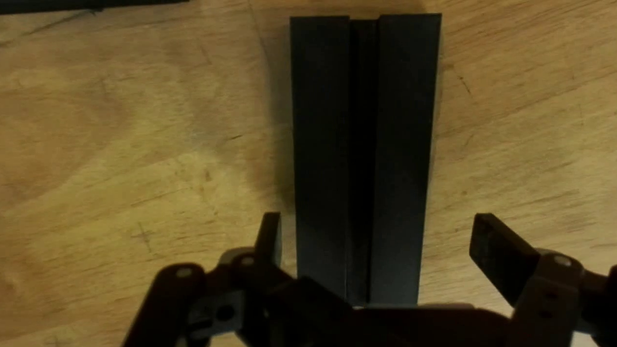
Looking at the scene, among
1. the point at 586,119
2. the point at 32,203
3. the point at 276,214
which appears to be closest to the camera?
the point at 276,214

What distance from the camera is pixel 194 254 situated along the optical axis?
0.666ft

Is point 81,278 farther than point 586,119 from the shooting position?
Yes

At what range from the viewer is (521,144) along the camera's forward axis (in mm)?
177

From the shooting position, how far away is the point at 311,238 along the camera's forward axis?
18.3cm

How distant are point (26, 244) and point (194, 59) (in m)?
0.15

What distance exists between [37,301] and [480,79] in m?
0.28

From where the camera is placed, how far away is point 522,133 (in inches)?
6.89

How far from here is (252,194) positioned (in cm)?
19.1

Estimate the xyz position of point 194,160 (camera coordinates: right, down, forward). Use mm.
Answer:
(-59, -7, 186)

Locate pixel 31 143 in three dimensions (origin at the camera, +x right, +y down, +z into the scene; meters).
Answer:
(-0.143, -0.015, 0.186)

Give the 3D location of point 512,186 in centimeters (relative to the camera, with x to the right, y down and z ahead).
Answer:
(10.4, 0.7, 18.2)

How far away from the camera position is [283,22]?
0.543 ft

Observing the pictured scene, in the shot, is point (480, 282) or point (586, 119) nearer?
point (586, 119)

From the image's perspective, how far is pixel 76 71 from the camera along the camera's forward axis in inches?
6.87

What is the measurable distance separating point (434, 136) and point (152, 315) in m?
0.14

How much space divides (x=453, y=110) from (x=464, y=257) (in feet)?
0.27

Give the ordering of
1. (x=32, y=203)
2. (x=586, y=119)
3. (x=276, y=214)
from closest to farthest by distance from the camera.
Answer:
(x=276, y=214)
(x=586, y=119)
(x=32, y=203)

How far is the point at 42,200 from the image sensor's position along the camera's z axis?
19.5 cm

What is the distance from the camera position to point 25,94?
0.18 metres

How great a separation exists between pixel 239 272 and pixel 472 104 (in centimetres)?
13.5

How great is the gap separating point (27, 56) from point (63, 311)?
148 millimetres
